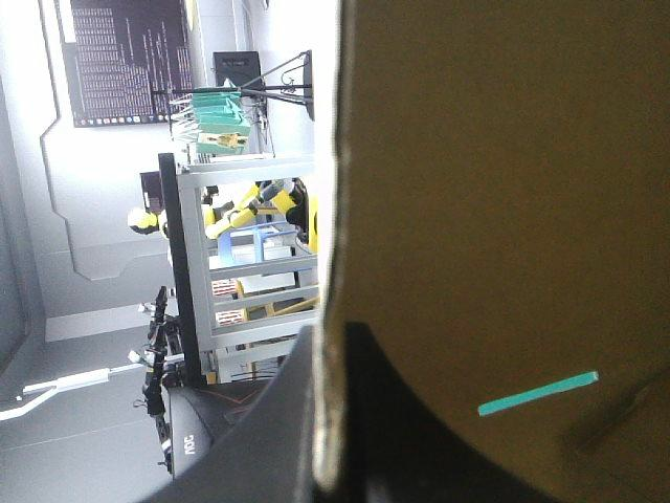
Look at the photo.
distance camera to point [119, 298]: 403 centimeters
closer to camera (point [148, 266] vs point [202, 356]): Point [202, 356]
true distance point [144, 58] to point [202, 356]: 290 centimeters
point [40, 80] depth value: 359 centimeters
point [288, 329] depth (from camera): 154 centimeters
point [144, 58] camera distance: 372 centimeters
